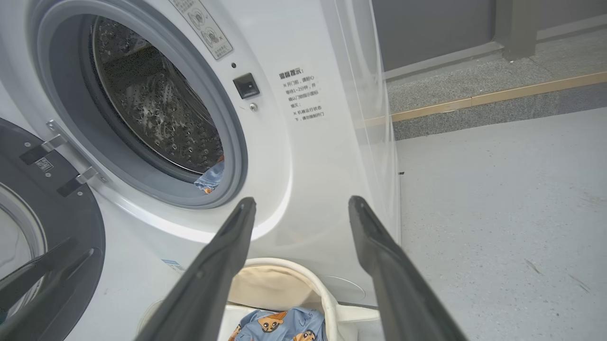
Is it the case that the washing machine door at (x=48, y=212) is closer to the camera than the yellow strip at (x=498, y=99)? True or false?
true

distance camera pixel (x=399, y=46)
966 millimeters

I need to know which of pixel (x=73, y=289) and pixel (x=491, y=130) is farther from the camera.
pixel (x=491, y=130)

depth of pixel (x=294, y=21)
179 millimeters

